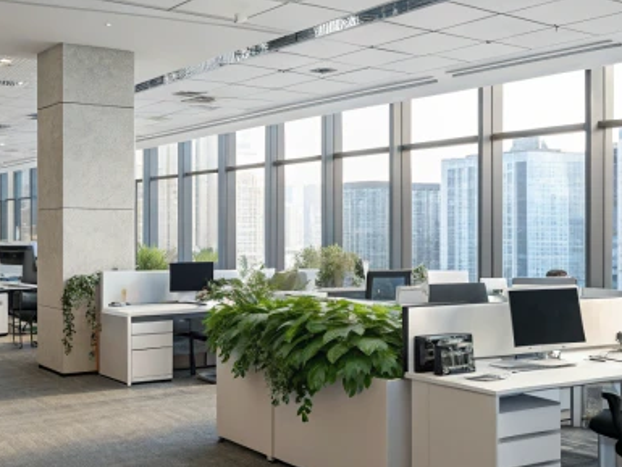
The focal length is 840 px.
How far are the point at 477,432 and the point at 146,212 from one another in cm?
1572

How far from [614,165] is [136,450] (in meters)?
5.98

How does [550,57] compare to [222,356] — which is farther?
[550,57]

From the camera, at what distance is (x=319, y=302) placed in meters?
5.61

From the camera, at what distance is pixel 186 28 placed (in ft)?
25.4

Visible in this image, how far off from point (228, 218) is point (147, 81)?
5.63 m

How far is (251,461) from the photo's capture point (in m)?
5.88

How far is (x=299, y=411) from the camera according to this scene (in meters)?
5.23

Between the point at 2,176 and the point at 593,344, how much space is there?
27159 millimetres

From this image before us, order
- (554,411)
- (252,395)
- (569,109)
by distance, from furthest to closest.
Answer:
(569,109) > (252,395) > (554,411)

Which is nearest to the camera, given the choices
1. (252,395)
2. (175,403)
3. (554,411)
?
(554,411)

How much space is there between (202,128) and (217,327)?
30.1 feet

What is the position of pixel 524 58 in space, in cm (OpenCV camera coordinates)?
(217, -180, 881)

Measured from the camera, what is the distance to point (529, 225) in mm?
10397

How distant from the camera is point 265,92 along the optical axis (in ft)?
37.0

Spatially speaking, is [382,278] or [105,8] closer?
[105,8]

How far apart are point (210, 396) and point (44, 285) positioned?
245cm

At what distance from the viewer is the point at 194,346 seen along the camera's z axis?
377 inches

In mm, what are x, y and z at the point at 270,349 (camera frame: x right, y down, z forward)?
(-267, 753, 5495)

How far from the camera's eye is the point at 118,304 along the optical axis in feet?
29.1

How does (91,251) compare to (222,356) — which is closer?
(222,356)

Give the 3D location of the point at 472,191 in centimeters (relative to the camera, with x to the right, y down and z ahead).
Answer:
(208, -55, 1117)

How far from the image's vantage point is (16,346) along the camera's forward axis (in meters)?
11.4
